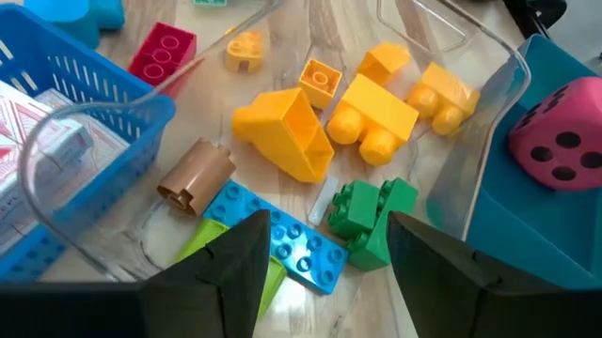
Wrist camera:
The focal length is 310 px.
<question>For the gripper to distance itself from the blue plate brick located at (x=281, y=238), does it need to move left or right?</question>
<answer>Right.</answer>
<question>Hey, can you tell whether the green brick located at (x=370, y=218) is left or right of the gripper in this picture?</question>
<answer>Right.</answer>
